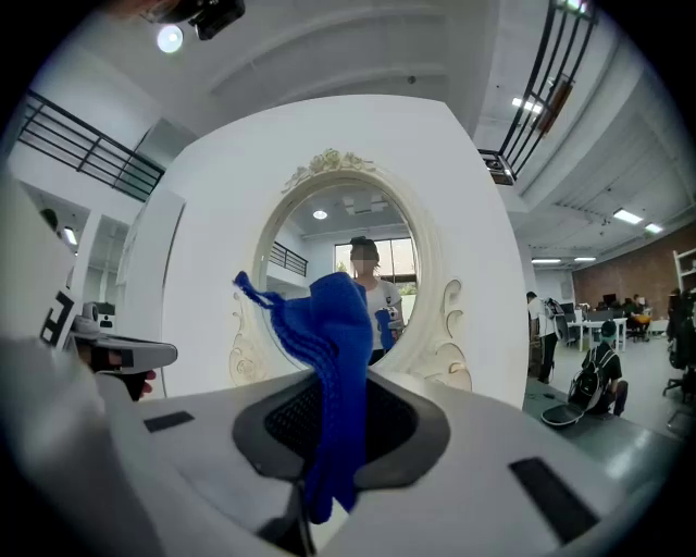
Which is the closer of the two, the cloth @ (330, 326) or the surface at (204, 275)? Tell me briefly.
The cloth @ (330, 326) sits closer.
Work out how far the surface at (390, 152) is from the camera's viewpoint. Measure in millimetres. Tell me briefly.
424 mm or so.
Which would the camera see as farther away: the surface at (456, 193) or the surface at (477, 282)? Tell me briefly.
The more distant is the surface at (456, 193).
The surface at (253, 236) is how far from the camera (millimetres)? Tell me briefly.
The surface at (253, 236) sits about 465 mm away.
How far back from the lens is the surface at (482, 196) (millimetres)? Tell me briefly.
About 352 mm.
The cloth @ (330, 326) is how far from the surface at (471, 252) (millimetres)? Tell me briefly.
I get 388 mm.
